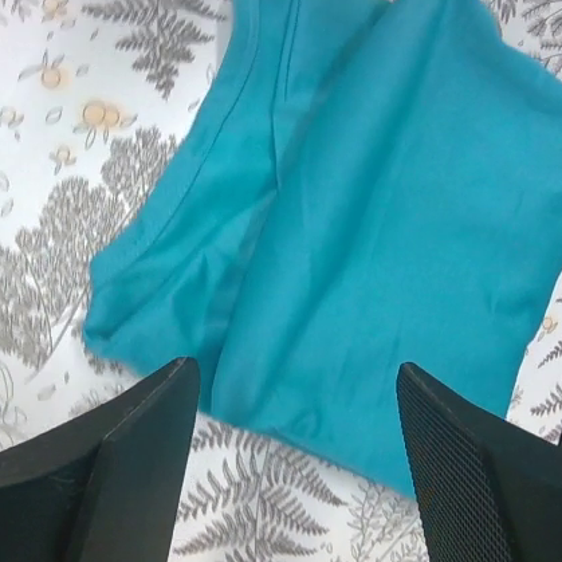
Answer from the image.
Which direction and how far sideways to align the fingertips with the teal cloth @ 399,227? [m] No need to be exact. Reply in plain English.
0.05 m to the right to line up with the teal cloth @ 399,227.
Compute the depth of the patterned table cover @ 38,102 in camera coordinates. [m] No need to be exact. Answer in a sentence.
The depth is 0.24 m.
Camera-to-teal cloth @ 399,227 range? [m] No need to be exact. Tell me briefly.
About 0.27 m from the camera.
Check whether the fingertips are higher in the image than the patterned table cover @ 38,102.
No.
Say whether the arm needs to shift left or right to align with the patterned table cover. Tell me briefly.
Hmm, left.
